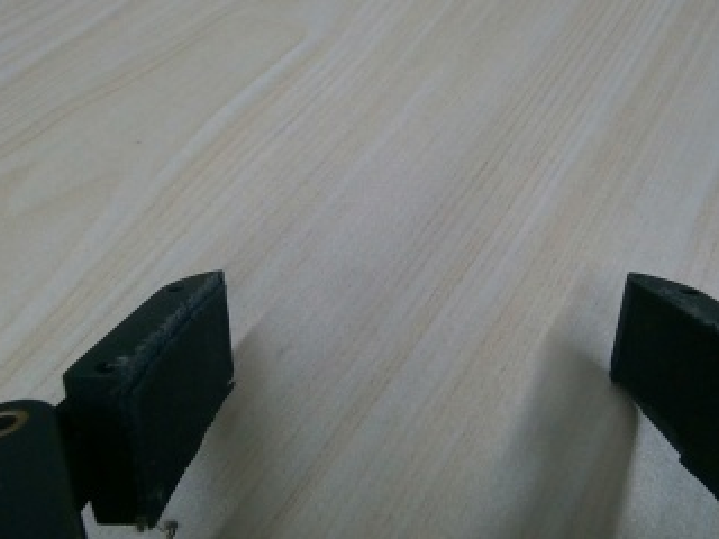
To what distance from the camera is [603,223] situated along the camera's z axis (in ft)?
0.39

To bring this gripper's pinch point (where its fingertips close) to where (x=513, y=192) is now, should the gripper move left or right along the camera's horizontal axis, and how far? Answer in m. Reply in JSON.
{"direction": "right", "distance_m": 0.025}

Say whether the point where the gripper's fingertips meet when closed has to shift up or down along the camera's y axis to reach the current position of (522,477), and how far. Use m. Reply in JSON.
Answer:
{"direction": "down", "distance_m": 0.033}

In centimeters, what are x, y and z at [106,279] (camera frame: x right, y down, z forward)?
(-5.9, 0.2, 11.6)

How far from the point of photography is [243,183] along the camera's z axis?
0.13 meters

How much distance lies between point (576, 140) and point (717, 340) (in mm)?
81

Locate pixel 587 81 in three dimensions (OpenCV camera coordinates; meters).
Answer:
(0.068, -0.056, 0.142)

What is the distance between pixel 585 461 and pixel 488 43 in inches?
4.83

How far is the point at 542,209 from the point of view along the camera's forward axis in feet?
0.40

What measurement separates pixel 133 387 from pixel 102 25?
0.14 m

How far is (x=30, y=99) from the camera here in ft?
0.47

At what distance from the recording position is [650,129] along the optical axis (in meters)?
0.13

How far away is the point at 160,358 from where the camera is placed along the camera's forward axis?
0.224ft

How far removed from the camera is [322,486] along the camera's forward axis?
0.09 metres

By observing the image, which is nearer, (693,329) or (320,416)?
(693,329)

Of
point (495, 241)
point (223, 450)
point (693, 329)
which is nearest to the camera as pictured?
point (693, 329)

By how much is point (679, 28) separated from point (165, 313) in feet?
0.58

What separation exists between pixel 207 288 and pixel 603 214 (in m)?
0.10

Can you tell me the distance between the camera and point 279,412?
101 millimetres

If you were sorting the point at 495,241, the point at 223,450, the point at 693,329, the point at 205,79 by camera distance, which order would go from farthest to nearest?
the point at 205,79, the point at 495,241, the point at 223,450, the point at 693,329

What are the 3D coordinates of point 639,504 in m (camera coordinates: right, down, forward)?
(0.053, 0.045, 0.090)

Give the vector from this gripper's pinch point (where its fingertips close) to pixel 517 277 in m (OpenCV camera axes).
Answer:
(0.023, -0.006, 0.000)

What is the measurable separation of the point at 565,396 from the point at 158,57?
5.83 inches

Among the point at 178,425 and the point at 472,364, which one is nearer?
the point at 178,425

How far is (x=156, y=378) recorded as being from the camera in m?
0.07

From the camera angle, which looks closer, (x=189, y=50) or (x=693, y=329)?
(x=693, y=329)

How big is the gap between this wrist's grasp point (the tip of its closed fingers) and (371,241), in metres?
0.02
